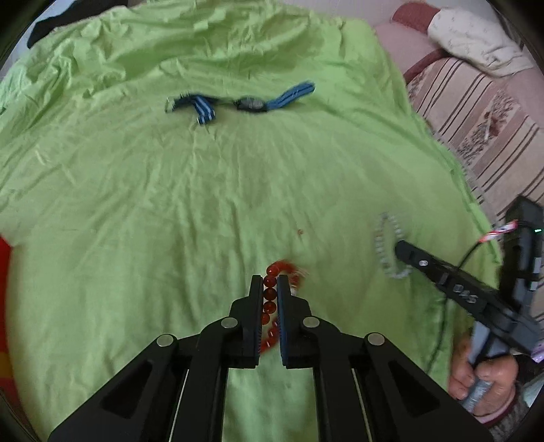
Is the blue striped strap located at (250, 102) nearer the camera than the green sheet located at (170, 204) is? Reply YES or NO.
NO
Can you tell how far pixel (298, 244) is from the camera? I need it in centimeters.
17.1cm
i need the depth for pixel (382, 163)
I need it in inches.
10.6in
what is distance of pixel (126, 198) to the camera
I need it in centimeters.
14.6cm
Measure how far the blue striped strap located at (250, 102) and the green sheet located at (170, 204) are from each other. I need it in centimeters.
21.0cm
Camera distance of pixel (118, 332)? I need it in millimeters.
96mm
